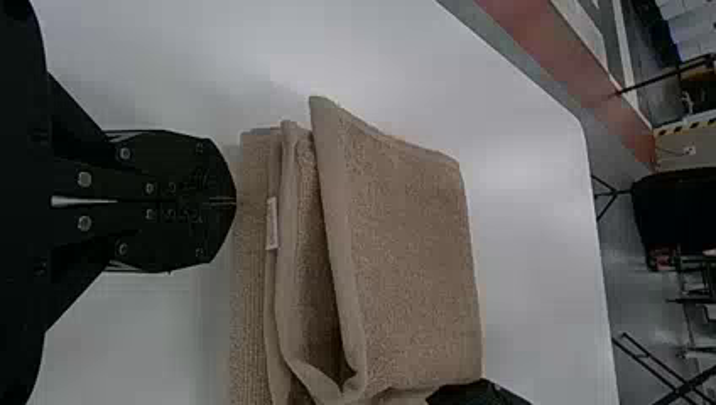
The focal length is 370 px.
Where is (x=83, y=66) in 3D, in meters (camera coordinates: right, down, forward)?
(-0.136, -0.067, 0.179)

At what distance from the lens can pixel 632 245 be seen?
3534 millimetres

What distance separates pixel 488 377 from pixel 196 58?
0.373 metres

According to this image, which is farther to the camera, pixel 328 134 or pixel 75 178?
pixel 328 134

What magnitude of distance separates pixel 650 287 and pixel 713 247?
25.91 inches

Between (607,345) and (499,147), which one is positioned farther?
(607,345)

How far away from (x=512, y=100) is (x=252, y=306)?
1.488ft

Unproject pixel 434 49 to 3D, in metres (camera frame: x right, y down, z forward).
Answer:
(0.083, -0.164, 0.394)

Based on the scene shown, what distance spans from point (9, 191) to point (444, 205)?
26.0cm

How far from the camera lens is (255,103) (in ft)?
0.786

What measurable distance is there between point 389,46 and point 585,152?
51.5cm

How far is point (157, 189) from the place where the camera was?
0.139 m

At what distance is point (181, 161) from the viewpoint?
5.89 inches

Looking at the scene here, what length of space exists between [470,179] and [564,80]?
10.991 feet

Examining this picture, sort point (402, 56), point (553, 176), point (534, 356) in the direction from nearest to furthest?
1. point (402, 56)
2. point (534, 356)
3. point (553, 176)

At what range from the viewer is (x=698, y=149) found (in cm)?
464.9

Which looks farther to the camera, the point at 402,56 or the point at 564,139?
the point at 564,139

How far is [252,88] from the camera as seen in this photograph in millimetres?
240

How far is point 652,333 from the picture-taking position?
3436 millimetres

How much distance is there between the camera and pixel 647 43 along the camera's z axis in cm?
600.2

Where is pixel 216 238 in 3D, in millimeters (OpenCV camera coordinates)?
(-65, 17, 168)

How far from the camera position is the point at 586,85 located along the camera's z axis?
351.8 cm

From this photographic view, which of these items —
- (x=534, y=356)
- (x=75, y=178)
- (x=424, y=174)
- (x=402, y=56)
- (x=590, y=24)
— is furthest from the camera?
(x=590, y=24)
